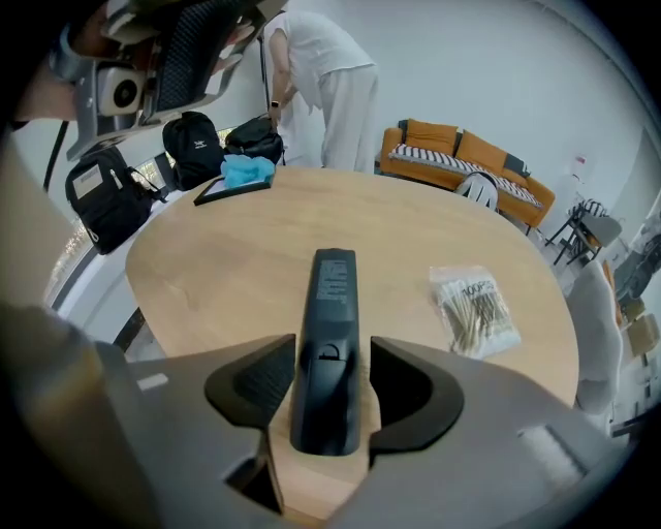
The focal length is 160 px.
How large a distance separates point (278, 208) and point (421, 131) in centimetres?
186.6

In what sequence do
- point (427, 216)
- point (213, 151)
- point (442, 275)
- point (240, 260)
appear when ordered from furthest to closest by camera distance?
point (213, 151) → point (427, 216) → point (240, 260) → point (442, 275)

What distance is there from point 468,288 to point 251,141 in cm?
111.5

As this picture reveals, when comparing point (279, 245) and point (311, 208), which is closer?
point (279, 245)

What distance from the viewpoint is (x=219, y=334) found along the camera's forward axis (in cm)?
11.7

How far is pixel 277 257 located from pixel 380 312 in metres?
0.130

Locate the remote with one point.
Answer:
[328, 341]

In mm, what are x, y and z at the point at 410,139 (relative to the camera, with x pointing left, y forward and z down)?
(-824, 1313, -1283)

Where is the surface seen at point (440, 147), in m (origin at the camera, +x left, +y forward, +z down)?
(-1.095, 1.191, -1.155)

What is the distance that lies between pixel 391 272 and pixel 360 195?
0.185 metres

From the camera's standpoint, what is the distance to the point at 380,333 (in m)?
0.121

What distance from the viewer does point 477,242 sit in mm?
198

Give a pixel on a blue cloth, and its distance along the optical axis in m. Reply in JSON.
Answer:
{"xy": [246, 170], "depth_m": 0.327}

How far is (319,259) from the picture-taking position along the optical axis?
0.430ft

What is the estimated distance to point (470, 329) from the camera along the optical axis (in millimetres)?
101

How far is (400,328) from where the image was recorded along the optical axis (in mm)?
123

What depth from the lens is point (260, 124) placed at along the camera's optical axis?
29.44 inches

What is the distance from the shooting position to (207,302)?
0.139 meters

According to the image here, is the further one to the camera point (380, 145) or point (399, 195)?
point (380, 145)
